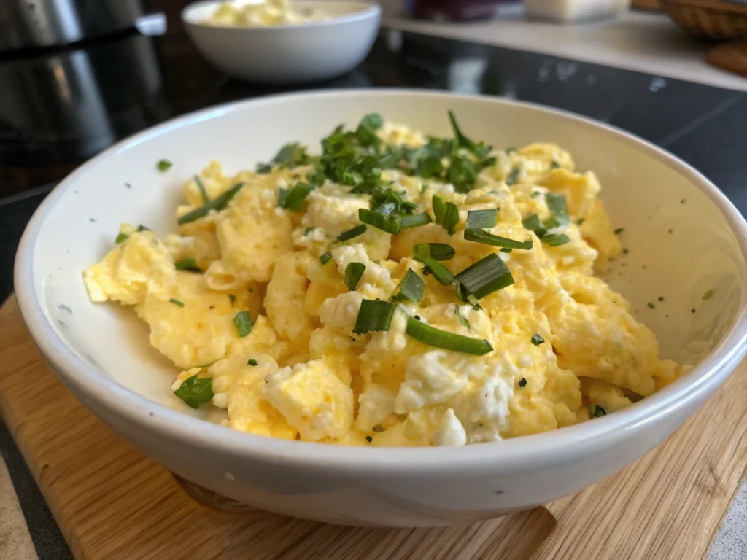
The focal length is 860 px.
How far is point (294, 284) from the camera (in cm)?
21.1
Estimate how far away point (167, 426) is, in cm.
15.4
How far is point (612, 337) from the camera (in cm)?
19.8
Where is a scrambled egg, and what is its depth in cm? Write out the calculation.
Pixel: (335, 268)
Edge pixels: (88, 277), (653, 335)
Span in the image = √((653 − 88)² + (335 − 277)²) = 568 px
Real span ≈ 13.4 cm
Distance from the camera = focal length × real span ÷ span in the image = 860 × 13.4 ÷ 568 = 20.3 cm
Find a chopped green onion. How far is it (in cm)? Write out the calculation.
Pixel: (446, 339)
Edge pixels: (406, 327), (492, 351)
Span in the image = √((492 − 406)² + (351 − 327)²) = 89 px
Real span ≈ 1.8 cm
Distance from the camera = focal length × real span ÷ span in the image = 860 × 1.8 ÷ 89 = 17.4 cm
